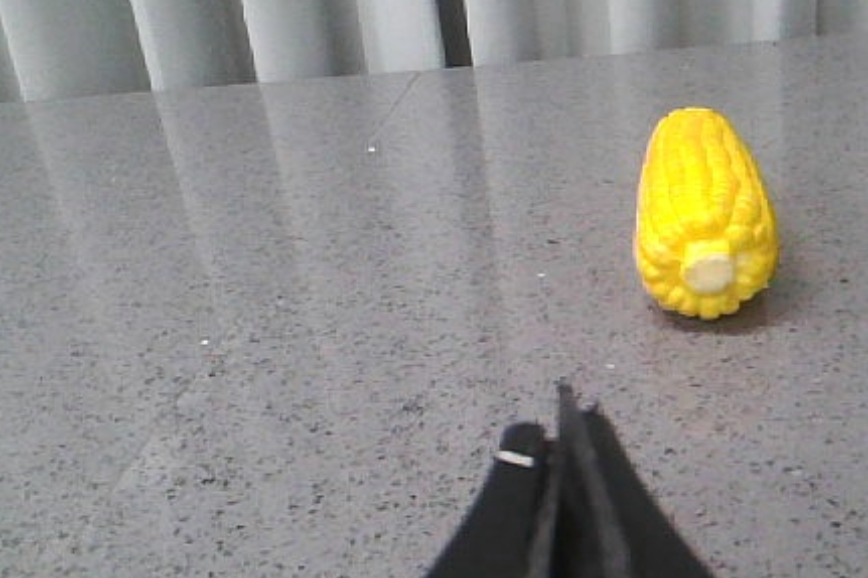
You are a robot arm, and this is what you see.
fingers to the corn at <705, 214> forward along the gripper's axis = 8.6 inches.
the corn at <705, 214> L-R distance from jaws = 2.0 inches right.
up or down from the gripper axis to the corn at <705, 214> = Down.
